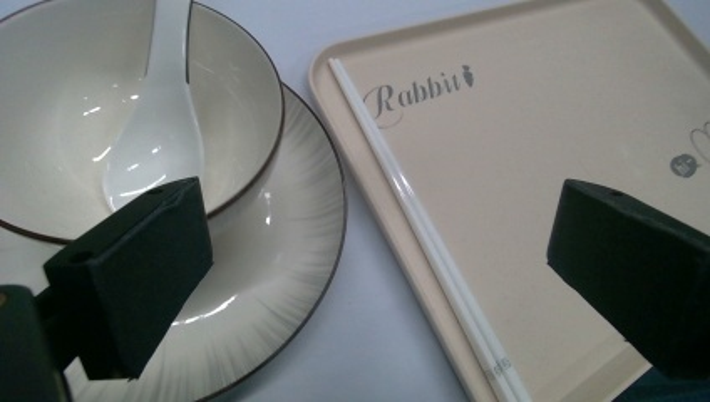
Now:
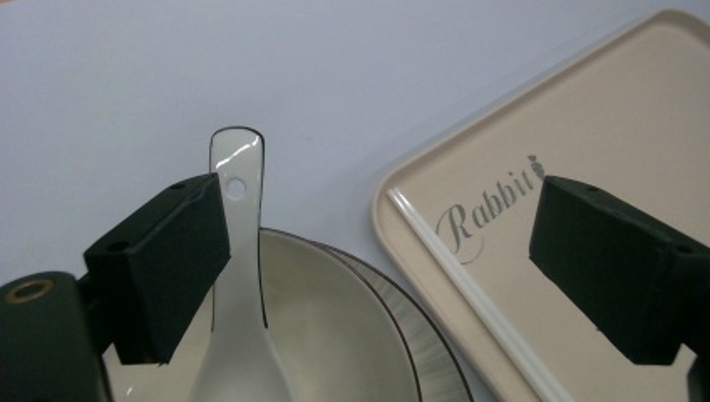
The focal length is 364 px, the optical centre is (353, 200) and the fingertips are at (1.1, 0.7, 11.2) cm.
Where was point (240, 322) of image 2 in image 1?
[165, 73]
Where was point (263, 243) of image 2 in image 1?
[195, 16]
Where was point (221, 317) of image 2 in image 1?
[153, 67]
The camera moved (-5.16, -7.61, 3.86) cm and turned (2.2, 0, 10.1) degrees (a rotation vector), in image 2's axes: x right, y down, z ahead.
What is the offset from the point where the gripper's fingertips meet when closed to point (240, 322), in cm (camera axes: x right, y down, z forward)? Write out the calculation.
Match in image 1: (165, 73)
Lens distortion: small
With the camera's turn undone = (165, 73) rotated by (-2.2, 0, -10.1) degrees = (149, 123)
Disparity in y = 123 − 322 = -199 px
Pixels from centre = 123 − 200 = -77 px
Depth = (focal length × move down − pixels from centre × move ahead) ÷ disparity = (364 × (-7.61) − (-77) × 3.86) ÷ (-199) = (-2770.04 − (-297.22)) ÷ (-199) = -2472.82 ÷ (-199) = 12.4 cm
Right of the camera = (x − centre x) × depth ÷ focal length = (240 − 353) × 12.4 ÷ 364 = -3.8 cm
Down from the camera = (y − centre y) × depth ÷ focal length = (322 − 200) × 12.4 ÷ 364 = 4.2 cm
Offset = (right, down, depth) − fingertips = (-3.8, 4.2, 12.4) − (1.1, 0.7, 11.2) = (-4.9, 3.5, 1.2) cm
Would the fingertips close on that exact spot? no
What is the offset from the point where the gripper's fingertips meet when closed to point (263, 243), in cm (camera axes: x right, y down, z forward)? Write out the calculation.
Match in image 1: (195, 16)
Lens distortion: small
With the camera's turn undone = (195, 16) rotated by (-2.2, 0, -10.1) degrees = (170, 63)
Disparity in y = 63 − 243 = -180 px
Pixels from centre = 63 − 200 = -137 px
Depth = (focal length × move down − pixels from centre × move ahead) ÷ disparity = (364 × (-7.61) − (-137) × 3.86) ÷ (-180) = (-2770.04 − (-528.82)) ÷ (-180) = -2241.22 ÷ (-180) = 12.5 cm
Right of the camera = (x − centre x) × depth ÷ focal length = (263 − 353) × 12.5 ÷ 364 = -3.1 cm
Down from the camera = (y − centre y) × depth ÷ focal length = (243 − 200) × 12.5 ÷ 364 = 1.5 cm
Offset = (right, down, depth) − fingertips = (-3.1, 1.5, 12.5) − (1.1, 0.7, 11.2) = (-4.2, 0.8, 1.3) cm
Would the fingertips close on that exact spot? maybe
